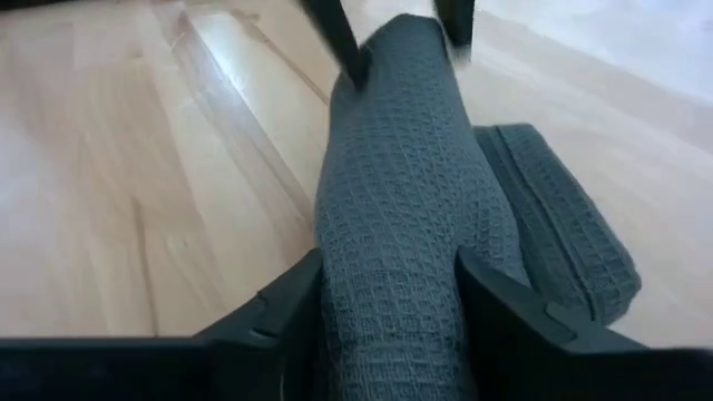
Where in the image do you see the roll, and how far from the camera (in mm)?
(390, 256), 90 mm

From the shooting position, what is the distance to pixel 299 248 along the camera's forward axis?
0.432 feet

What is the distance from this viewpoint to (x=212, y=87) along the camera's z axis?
8.01 inches

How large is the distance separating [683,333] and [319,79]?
0.624 feet

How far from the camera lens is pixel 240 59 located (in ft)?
0.731

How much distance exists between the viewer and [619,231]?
13.5 centimetres

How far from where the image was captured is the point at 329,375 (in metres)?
0.083

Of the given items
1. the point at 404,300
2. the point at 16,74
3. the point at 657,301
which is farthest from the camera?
the point at 16,74

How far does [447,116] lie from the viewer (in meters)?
0.122

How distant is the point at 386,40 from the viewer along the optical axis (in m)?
0.143

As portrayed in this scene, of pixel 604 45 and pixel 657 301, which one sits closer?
pixel 657 301

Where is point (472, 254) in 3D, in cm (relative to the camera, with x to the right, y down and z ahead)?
(3.2, 1.5, 10.2)

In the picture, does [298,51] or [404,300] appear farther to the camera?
[298,51]

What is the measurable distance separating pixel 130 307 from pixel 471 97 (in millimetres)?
180

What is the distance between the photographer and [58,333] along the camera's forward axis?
0.114 m

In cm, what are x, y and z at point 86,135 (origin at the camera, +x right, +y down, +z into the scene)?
(-13.5, -3.3, 17.8)

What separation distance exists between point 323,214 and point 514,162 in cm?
7.7

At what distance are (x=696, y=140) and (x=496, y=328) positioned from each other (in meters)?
0.165
